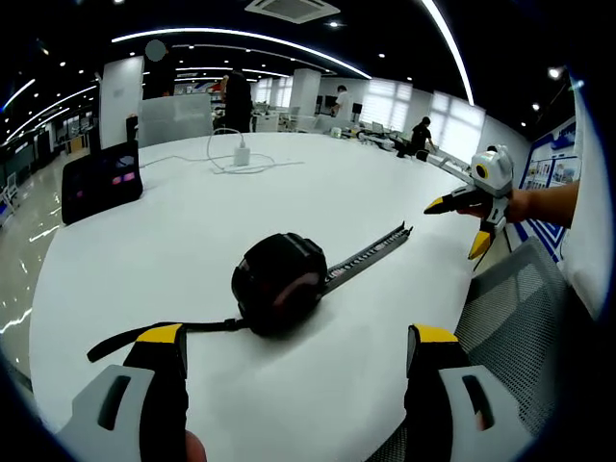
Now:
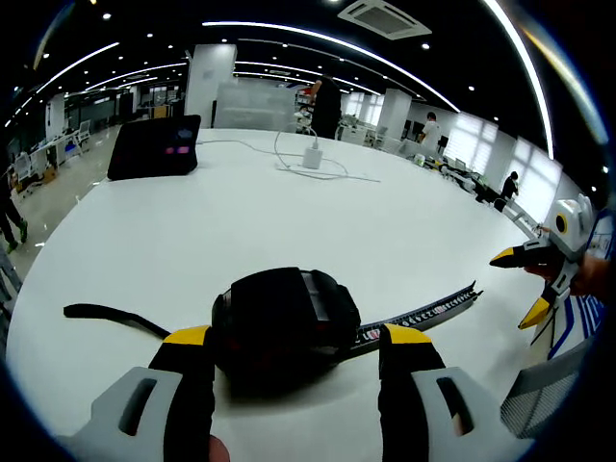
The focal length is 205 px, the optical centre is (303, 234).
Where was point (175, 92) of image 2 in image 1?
[88, 119]
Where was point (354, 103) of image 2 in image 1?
[263, 90]
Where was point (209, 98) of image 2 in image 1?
[122, 117]
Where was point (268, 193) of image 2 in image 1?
[216, 196]
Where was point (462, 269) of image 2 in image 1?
[392, 215]
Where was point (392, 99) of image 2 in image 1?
[301, 79]
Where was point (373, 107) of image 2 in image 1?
[283, 89]
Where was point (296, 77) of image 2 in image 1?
[204, 76]
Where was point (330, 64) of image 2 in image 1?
[237, 56]
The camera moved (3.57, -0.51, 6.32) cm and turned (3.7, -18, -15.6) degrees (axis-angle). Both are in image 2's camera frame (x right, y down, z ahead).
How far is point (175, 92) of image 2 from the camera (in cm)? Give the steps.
Same point in image 1: (88, 119)
Lens distortion: too large to triangulate
Depth by eye ~ 326.9 cm
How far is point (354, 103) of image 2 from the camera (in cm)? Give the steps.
Same point in image 1: (263, 90)
Lens distortion: too large to triangulate
Depth by eye ~ 555.5 cm
